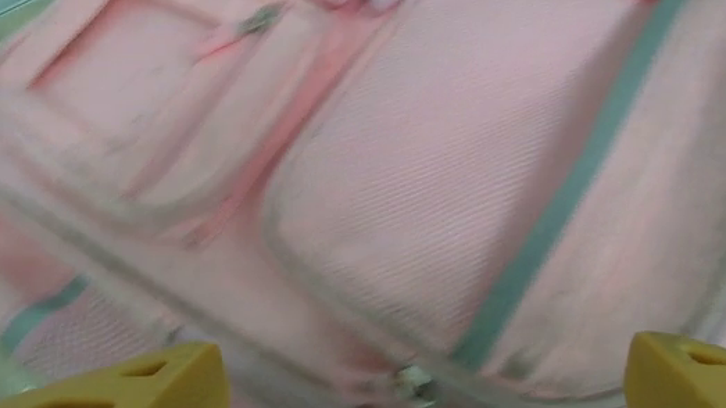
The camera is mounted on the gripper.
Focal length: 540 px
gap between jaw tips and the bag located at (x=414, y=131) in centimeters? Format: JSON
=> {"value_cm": 10.9}
